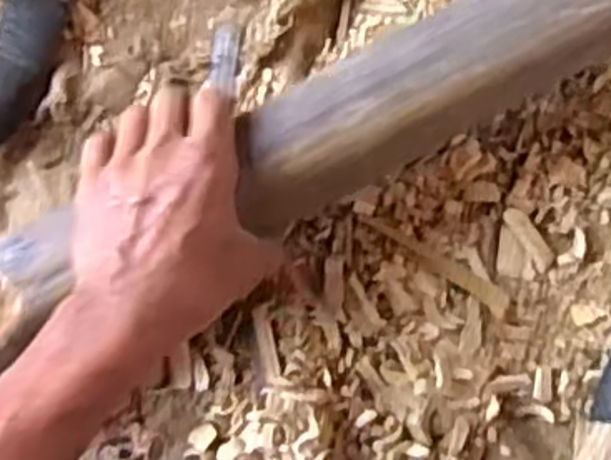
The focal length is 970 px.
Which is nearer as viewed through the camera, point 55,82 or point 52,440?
point 52,440

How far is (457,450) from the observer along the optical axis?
0.624 meters

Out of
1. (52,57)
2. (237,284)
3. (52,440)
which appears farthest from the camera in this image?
(52,57)

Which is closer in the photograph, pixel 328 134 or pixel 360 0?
pixel 328 134

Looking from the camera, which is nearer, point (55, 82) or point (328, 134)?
point (328, 134)

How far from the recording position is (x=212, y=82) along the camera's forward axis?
62.6cm

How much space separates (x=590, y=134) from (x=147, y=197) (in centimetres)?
29.7

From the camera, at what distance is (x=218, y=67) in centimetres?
62.7

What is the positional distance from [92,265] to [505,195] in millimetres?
267

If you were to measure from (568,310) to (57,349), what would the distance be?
0.329 m

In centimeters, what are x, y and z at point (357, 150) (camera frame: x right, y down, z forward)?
(2.9, -4.4, 54.1)

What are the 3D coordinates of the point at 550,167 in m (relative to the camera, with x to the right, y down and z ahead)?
(0.158, -0.040, 0.623)

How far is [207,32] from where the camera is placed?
2.059ft

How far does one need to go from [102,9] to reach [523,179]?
0.292 meters

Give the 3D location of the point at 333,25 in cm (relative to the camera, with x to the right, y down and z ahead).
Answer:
(1.8, -13.2, 62.5)

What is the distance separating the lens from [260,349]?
2.016 ft

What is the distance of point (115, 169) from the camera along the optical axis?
0.520 meters

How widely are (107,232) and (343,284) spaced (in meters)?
0.169

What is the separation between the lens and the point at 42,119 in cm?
61.2

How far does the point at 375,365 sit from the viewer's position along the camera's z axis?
0.622 metres

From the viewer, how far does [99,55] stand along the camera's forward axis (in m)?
0.620

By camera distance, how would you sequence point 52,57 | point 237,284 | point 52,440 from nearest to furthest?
point 52,440
point 237,284
point 52,57

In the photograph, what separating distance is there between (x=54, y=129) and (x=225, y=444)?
8.87 inches
